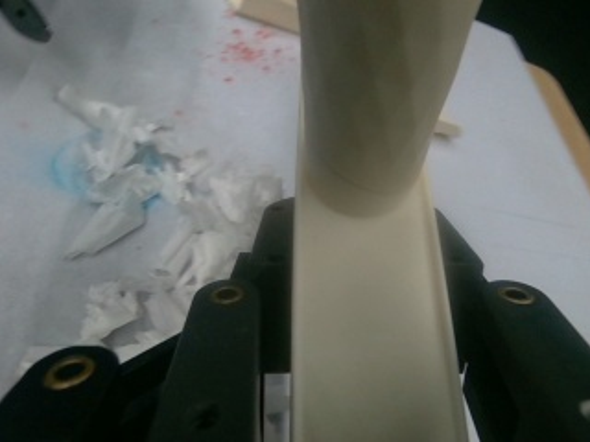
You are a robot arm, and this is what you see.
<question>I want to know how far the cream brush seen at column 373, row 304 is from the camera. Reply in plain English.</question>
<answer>Looking through the camera, the cream brush seen at column 373, row 304 is about 7.4 cm away.</answer>
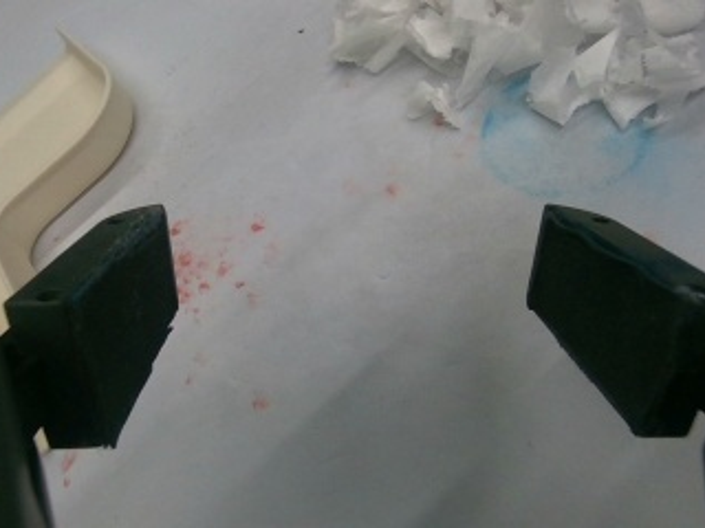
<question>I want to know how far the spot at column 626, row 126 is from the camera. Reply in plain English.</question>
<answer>Looking through the camera, the spot at column 626, row 126 is about 14.1 cm away.</answer>
